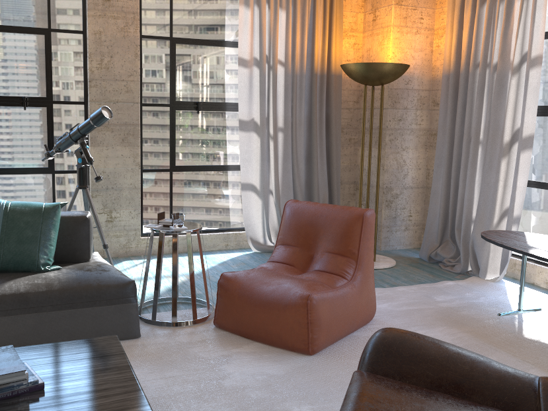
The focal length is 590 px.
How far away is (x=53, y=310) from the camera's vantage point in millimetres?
3277

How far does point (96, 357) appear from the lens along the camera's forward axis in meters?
2.45

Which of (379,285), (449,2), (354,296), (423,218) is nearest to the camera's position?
(354,296)

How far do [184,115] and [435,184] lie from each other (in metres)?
2.53

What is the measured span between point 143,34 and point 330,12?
1.90 meters

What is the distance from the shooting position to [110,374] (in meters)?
2.30

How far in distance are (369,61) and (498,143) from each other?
1784 millimetres

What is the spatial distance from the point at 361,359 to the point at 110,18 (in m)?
4.11

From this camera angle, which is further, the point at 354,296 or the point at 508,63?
the point at 508,63

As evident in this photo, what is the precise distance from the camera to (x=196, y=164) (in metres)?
5.77

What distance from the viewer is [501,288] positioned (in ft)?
15.7

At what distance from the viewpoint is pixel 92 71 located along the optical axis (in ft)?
17.0

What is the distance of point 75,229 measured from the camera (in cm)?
379

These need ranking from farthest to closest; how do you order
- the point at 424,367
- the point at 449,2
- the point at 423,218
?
1. the point at 423,218
2. the point at 449,2
3. the point at 424,367

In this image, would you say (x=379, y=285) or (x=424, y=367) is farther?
(x=379, y=285)

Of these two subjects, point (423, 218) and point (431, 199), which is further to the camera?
point (423, 218)

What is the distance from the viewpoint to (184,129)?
5671 millimetres

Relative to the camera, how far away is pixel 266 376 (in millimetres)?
3043

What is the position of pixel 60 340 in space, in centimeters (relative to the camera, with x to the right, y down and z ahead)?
(-122, 77, 330)

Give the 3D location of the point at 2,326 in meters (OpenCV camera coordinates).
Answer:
(-1.49, 0.66, 3.17)

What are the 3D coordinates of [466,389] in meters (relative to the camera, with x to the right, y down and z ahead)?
(0.66, 0.63, 2.05)

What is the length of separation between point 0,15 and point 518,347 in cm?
469

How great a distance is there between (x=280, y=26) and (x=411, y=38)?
1.32 m
